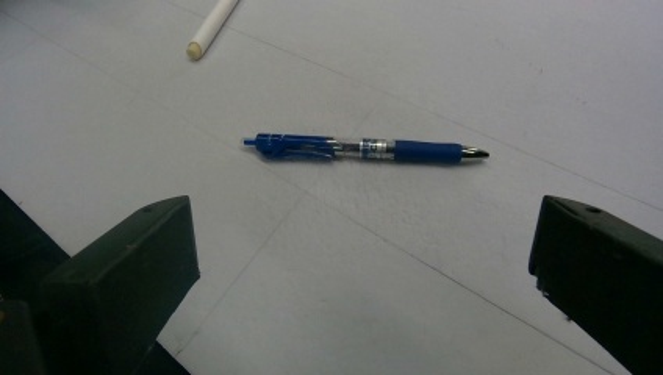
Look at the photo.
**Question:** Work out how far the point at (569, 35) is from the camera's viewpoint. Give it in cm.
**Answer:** The camera is 24.9 cm from the point at (569, 35).

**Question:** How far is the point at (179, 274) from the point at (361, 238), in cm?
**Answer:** My estimate is 11.9 cm.

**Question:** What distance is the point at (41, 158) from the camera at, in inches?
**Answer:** The camera is 9.3 in from the point at (41, 158).

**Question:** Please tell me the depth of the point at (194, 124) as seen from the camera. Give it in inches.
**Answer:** About 9.4 in from the camera.

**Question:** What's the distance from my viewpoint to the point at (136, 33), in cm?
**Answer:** I'd estimate 29.6 cm.

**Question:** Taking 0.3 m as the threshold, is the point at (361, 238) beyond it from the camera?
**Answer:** no

